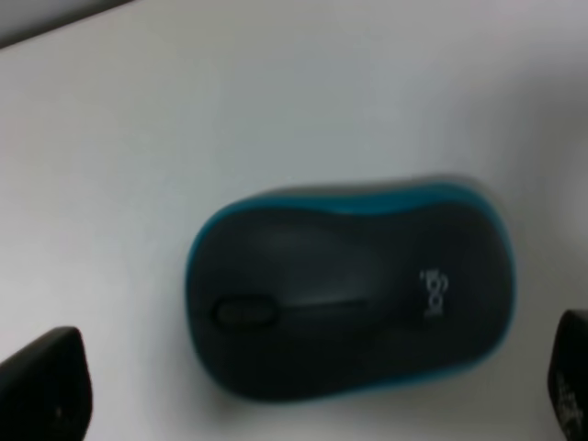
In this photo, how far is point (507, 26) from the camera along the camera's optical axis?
0.646 ft

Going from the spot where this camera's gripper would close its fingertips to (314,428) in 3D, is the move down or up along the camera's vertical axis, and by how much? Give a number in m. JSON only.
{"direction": "down", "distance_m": 0.040}

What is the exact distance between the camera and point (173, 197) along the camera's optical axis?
19.0cm

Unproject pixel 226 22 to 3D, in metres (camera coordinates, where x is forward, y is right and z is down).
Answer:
(0.190, -0.025, -0.068)

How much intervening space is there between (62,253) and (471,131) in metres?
0.14

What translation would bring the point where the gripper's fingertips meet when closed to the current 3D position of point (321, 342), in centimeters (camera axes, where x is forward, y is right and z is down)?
(5.1, 0.3, 0.7)

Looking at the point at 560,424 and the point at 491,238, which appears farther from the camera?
the point at 491,238

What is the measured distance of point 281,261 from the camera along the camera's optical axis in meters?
0.18

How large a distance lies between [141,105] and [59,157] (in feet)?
0.10

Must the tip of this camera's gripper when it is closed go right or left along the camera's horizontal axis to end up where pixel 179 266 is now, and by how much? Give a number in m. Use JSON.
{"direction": "left", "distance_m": 0.044}

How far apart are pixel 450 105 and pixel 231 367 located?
116 millimetres

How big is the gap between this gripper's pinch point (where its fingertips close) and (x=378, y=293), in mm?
55

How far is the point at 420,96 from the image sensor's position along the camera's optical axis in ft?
0.64

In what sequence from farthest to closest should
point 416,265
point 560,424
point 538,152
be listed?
point 538,152
point 416,265
point 560,424

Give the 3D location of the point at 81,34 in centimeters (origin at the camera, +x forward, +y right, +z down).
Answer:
(18.7, -7.3, -6.3)

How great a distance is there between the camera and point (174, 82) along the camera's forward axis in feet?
0.62

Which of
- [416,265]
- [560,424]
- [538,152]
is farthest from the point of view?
[538,152]

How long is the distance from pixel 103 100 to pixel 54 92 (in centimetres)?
1.6

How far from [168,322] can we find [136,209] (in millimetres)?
40

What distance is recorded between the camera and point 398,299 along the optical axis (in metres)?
0.17

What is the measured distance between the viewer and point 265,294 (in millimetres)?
175

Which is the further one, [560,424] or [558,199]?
[558,199]

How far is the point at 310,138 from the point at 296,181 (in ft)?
0.05

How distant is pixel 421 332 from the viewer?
0.17 meters

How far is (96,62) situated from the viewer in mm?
187

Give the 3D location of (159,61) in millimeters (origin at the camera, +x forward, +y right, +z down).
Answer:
(189, -47, -55)
